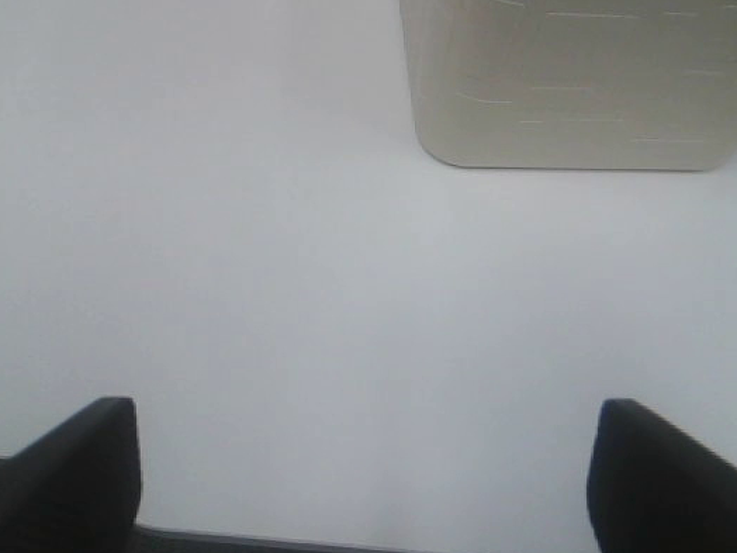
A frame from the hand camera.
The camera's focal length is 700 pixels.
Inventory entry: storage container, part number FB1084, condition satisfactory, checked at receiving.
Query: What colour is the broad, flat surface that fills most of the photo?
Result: The broad, flat surface is white or very pale grey.
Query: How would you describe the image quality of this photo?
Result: The photo is somewhat soft and lacking in fine detail.
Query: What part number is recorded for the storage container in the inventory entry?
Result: FB1084
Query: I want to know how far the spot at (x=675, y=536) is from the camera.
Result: Around 3.7 inches.
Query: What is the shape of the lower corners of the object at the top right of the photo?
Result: The lower corners of that object are rounded.
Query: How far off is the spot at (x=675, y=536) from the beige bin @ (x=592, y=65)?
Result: Around 12.7 inches.
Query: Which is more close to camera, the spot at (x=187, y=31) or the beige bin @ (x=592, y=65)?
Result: The beige bin @ (x=592, y=65).
